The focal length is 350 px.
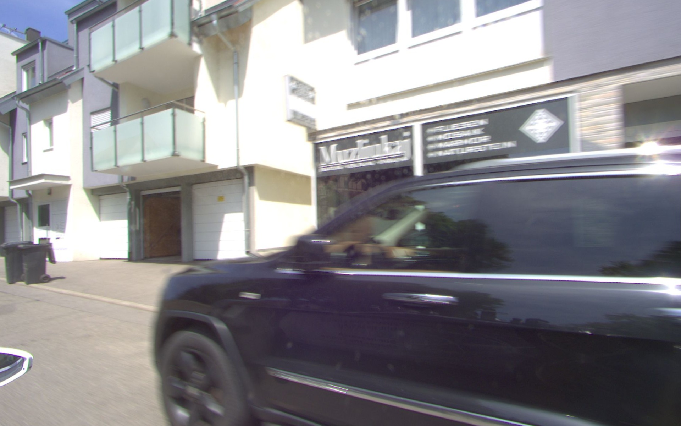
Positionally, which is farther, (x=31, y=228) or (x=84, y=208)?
(x=31, y=228)

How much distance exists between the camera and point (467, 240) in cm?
158

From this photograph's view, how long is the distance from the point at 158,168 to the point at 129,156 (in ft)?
2.76

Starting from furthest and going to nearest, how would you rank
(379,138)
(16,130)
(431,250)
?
(16,130), (379,138), (431,250)

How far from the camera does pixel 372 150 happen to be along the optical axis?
6.48 metres

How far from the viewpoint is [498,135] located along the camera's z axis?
5.39 m

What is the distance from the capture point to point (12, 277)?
8305mm

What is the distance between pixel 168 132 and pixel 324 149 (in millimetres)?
4165

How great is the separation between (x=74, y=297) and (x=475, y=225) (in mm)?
7933

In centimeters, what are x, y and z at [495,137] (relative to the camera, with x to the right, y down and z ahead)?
(241, -123, 544)

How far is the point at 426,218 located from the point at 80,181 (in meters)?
13.9

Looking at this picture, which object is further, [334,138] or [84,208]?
[84,208]

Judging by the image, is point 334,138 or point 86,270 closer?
point 334,138

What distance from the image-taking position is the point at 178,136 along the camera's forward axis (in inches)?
329

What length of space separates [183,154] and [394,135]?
5.30 metres

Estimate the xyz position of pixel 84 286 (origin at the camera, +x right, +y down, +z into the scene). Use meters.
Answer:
(-5.64, 1.42, 7.67)

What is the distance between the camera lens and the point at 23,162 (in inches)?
579

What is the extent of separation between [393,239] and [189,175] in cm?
894

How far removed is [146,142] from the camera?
8.87m

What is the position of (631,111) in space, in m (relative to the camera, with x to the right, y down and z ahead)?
(4.40, -1.57, 5.26)

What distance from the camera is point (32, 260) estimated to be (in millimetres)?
8066

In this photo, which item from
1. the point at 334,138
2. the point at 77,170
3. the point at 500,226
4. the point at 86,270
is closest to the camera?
the point at 500,226

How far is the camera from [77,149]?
12.4 m
